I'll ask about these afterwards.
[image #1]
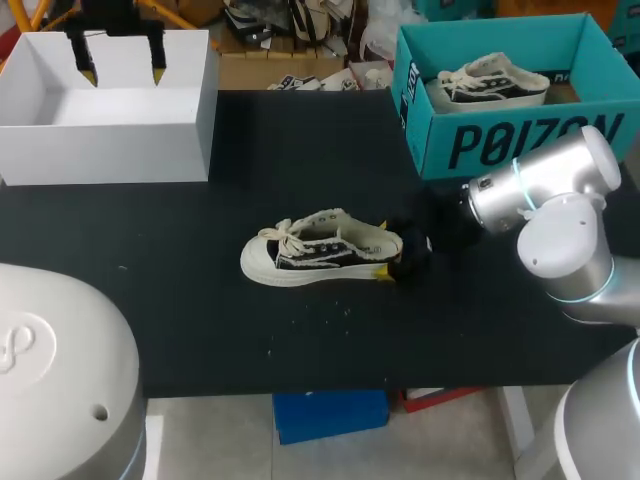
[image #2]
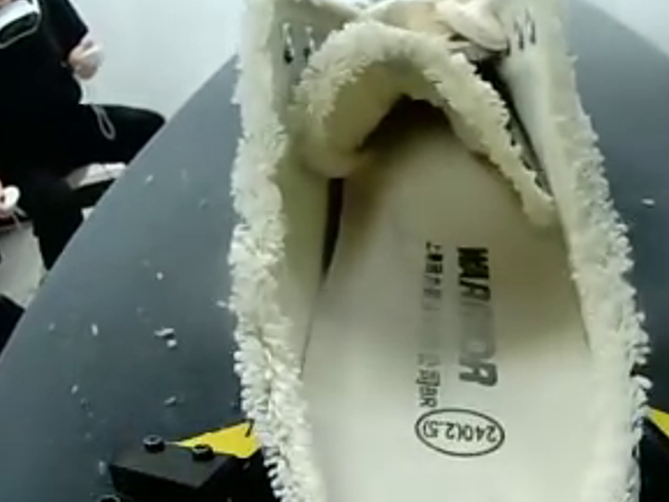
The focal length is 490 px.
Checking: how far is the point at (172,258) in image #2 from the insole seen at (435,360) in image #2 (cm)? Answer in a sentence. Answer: I'd say 14.4 cm.
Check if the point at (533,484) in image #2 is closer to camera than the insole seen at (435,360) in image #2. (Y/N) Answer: Y.
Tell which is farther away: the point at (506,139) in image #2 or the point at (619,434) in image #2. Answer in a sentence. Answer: I think the point at (506,139) in image #2.
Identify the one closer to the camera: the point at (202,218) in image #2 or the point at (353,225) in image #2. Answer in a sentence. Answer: It's the point at (353,225) in image #2.
